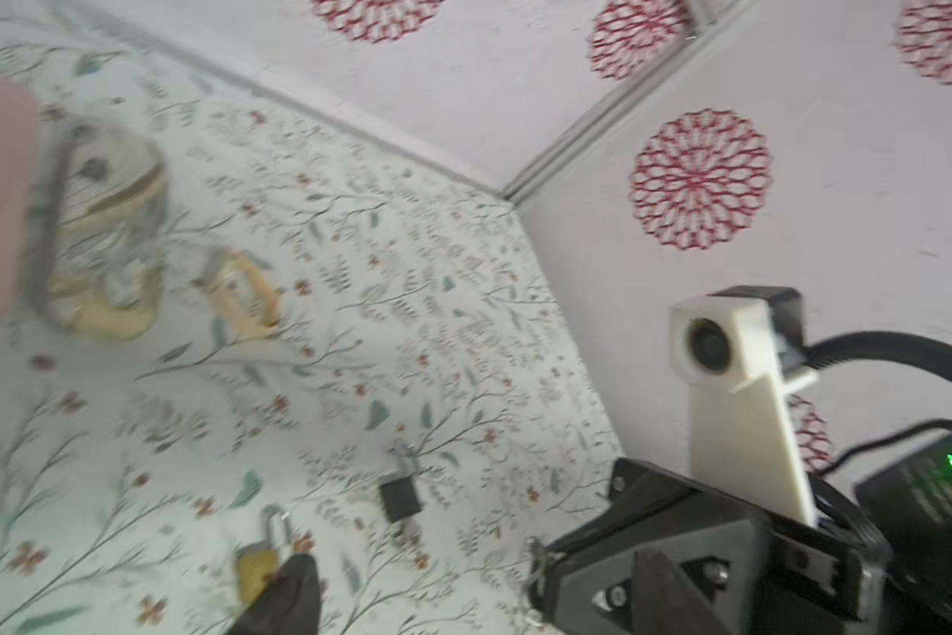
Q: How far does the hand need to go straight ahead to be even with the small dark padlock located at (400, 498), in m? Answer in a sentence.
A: That'd be 0.237m.
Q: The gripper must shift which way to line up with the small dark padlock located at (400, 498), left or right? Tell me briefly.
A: Looks like left.
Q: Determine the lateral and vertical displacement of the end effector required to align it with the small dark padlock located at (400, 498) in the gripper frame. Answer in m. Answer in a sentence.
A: You'd move 0.062m to the left and 0.242m down.
